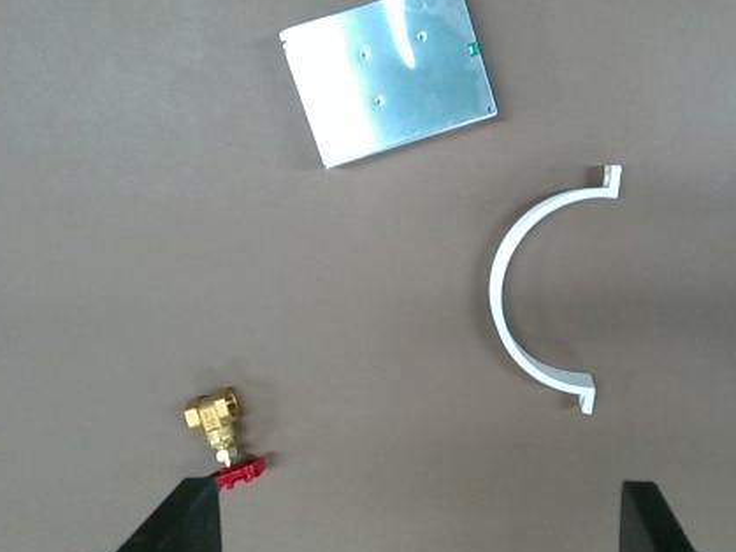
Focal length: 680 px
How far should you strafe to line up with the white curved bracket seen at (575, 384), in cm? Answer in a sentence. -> Seen from the wrist camera, the white curved bracket seen at (575, 384) is offset from the fingertips by 10.0 cm to the right.
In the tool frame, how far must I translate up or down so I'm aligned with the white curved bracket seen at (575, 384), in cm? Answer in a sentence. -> In the gripper's frame, the vertical correction needed to align with the white curved bracket seen at (575, 384) is 7.0 cm down.
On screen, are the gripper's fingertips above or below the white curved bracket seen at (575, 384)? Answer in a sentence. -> In the shot, the gripper's fingertips are below the white curved bracket seen at (575, 384).
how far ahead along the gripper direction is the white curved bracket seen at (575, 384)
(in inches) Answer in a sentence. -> Moving straight along its axis, the tool tip reaches the level of the white curved bracket seen at (575, 384) after 14.8 in.
